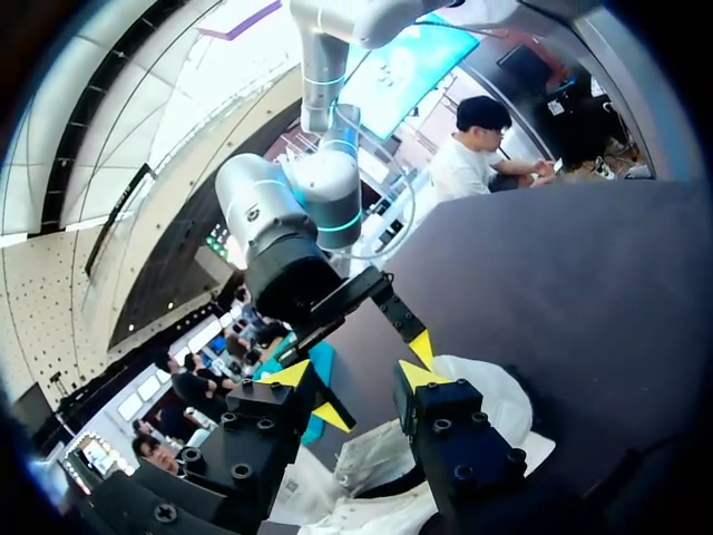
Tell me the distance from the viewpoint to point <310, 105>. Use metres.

0.470 metres

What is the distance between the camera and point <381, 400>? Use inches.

13.3 inches

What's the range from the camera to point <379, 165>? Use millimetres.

5839 millimetres

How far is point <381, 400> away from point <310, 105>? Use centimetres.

65.1 centimetres

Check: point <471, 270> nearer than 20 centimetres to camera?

no

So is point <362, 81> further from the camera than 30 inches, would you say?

yes

